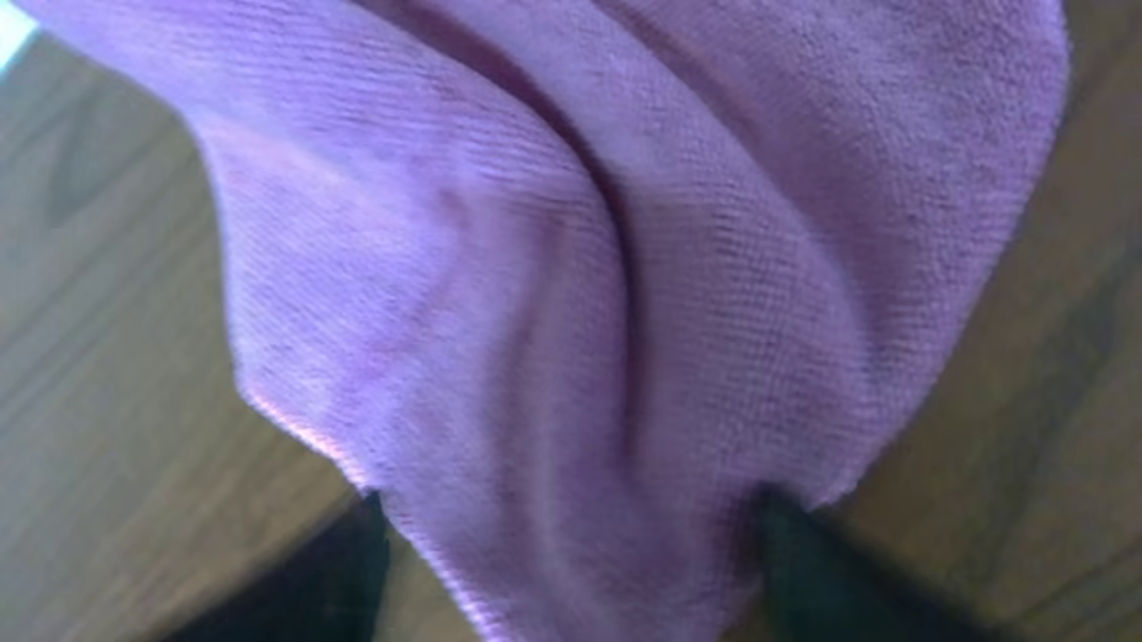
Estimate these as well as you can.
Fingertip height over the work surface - 2.3 cm
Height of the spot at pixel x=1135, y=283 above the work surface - 0.0 cm
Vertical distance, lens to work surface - 11.5 cm
